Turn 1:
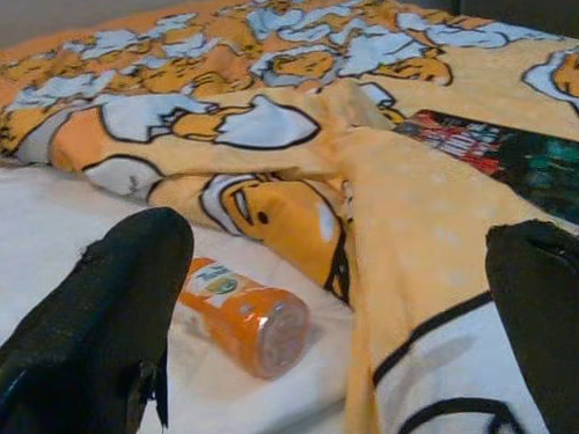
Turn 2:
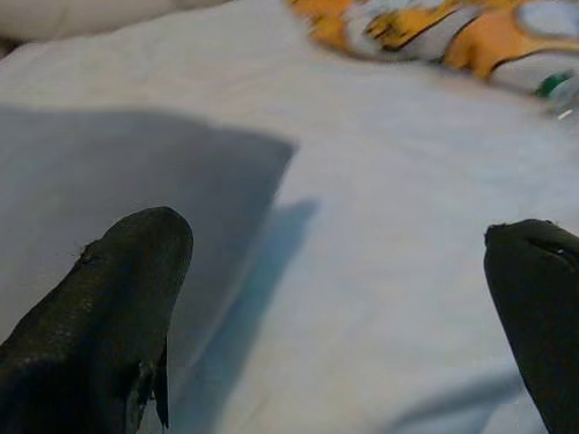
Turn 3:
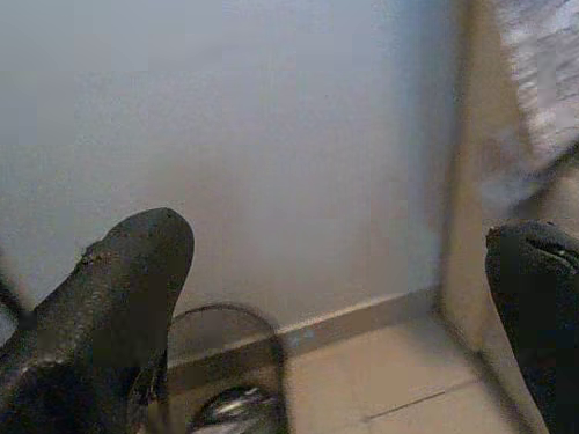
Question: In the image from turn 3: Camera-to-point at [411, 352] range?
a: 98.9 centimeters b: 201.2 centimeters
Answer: a

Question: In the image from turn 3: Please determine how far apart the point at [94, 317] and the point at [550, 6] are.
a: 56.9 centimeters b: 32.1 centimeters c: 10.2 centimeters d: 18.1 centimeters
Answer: a

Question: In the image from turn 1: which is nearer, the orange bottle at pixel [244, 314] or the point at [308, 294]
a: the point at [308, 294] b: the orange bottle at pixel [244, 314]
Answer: b

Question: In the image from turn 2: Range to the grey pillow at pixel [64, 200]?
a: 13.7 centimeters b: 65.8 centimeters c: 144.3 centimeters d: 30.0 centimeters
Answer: d

